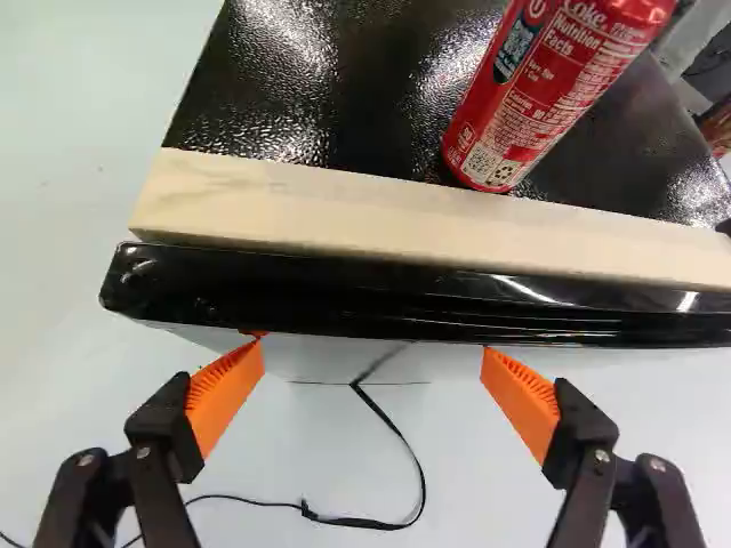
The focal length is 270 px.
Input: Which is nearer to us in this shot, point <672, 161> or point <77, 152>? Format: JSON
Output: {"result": "point <672, 161>"}
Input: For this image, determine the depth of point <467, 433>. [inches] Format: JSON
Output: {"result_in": 35.5}
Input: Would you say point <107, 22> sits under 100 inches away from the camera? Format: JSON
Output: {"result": true}
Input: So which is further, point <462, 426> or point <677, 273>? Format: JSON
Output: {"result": "point <462, 426>"}
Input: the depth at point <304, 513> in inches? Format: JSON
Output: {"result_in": 29.0}
